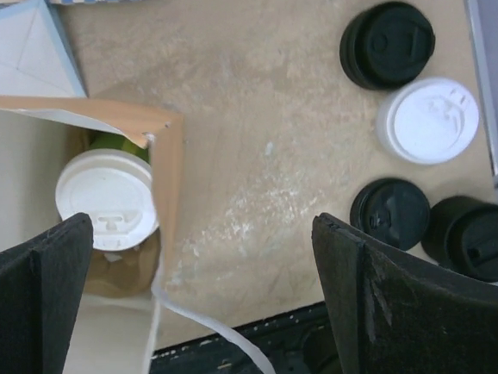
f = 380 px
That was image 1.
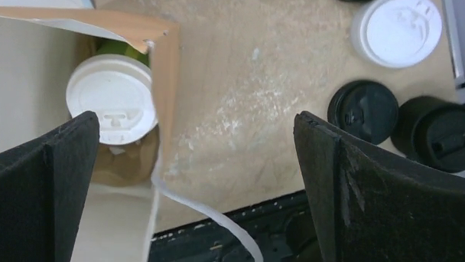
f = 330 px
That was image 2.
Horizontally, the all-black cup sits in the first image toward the right.
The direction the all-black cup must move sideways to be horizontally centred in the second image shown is left.
